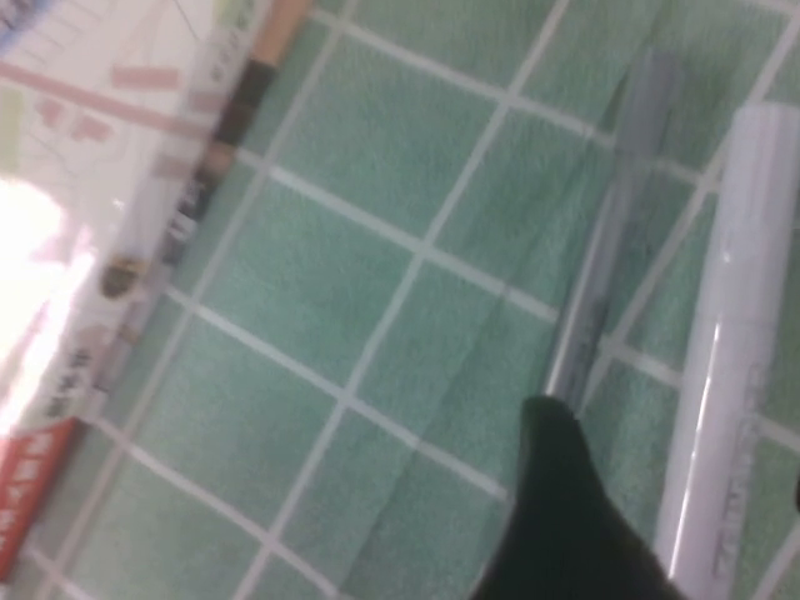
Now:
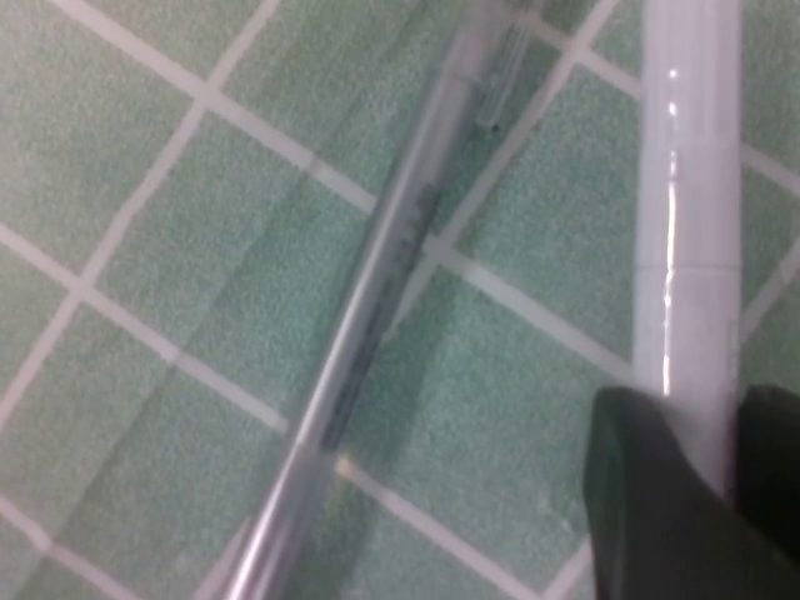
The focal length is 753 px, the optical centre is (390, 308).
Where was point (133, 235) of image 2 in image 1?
[379, 356]
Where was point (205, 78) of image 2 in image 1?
[422, 238]
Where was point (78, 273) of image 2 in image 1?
[343, 387]
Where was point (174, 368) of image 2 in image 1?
[416, 452]
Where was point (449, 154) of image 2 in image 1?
[612, 272]
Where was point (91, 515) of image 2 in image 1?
[365, 568]
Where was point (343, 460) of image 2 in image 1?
hidden
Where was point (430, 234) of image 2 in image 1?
[604, 335]
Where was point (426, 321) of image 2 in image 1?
[608, 404]
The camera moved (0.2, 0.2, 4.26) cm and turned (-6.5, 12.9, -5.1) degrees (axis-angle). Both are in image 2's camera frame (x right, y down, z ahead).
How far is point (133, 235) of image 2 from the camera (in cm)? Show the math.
Match in image 1: (379, 356)
Lens distortion: small
Corrected for the turn = (379, 356) rotated by (6.5, -12.9, 5.1) degrees = (206, 261)
Parallax in x = 206 - 133 = 73 px
Pixels from centre = 206 - 390 = -184 px
Depth = (focal length × move right - pixels from centre × move ahead) / parallax = (753 × 0.2 - (-184) × 4.26) / 73 = (150.6 - (-783.84)) / 73 = 934.44 / 73 = 12.8 cm
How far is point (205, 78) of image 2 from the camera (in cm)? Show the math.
Match in image 1: (422, 238)
Lens distortion: small
Corrected for the turn = (422, 238) rotated by (6.5, -12.9, 5.1) degrees = (260, 144)
Parallax in y = 144 - 78 = 66 px
Pixels from centre = 144 - 308 = -164 px
Depth = (focal length × move down - pixels from centre × move ahead) / parallax = (753 × 0.2 - (-164) × 4.26) / 66 = (150.6 - (-698.64)) / 66 = 849.24 / 66 = 12.9 cm
